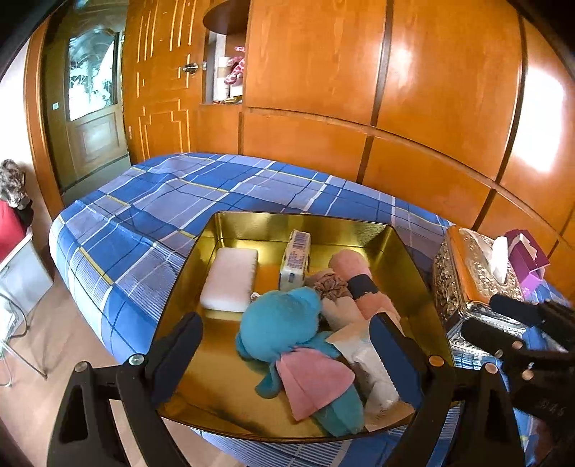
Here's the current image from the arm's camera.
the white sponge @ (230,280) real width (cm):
5.7
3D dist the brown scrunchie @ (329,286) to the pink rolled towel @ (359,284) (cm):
4.0
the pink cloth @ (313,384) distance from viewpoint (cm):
15.5
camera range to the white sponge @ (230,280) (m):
0.249
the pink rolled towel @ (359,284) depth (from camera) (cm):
24.4
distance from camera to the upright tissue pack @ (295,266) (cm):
22.7
